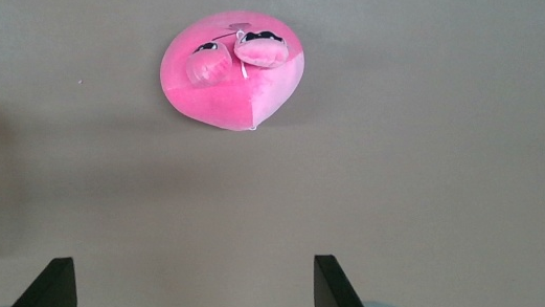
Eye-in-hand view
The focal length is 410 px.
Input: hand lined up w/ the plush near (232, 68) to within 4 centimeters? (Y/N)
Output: N.
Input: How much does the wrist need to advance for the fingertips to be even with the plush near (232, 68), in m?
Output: Approx. 0.29 meters.
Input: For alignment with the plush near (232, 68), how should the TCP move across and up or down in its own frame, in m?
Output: Right by 0.03 meters, up by 0.08 meters.
